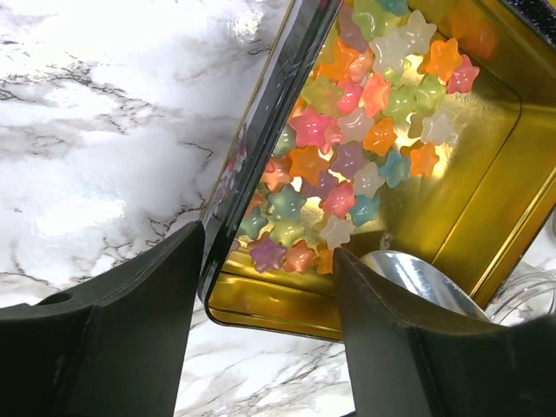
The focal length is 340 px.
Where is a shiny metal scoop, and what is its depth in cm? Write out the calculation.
Location: (400, 268)
Opposite edges: (370, 253), (479, 307)
Apparent size = sqrt((479 - 370)^2 + (307 - 253)^2) = 122 px
Physical size: about 6.8 cm
Distance from the camera = focal length * physical size / apparent size = 340 * 6.8 / 122 = 19.0 cm
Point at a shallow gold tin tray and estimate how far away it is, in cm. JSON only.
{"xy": [470, 219], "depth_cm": 22.9}
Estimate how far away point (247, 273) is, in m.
0.18
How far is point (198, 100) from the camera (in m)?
0.16
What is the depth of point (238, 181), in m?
0.12
